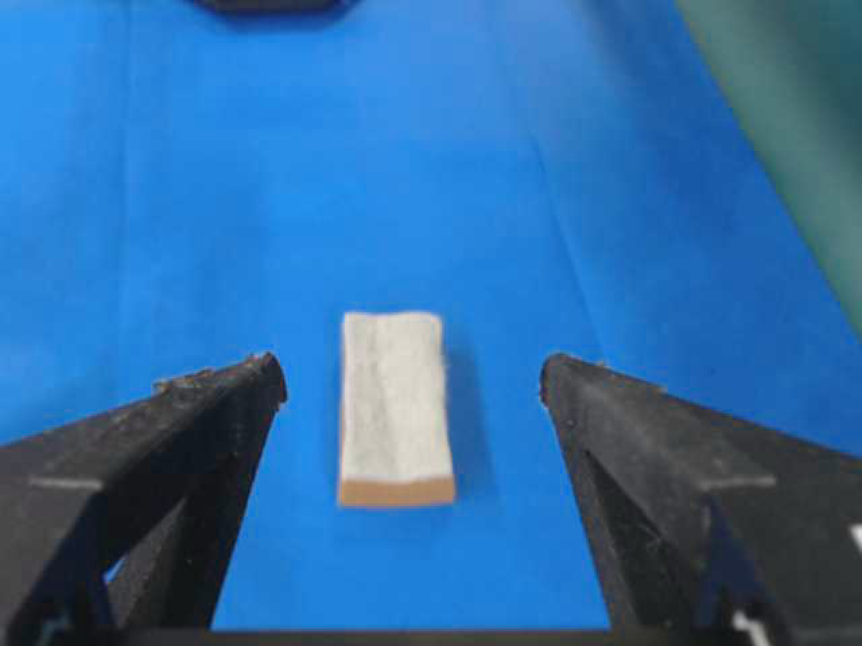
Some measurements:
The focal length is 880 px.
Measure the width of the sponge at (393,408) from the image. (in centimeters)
5.5
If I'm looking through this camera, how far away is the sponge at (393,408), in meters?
0.449
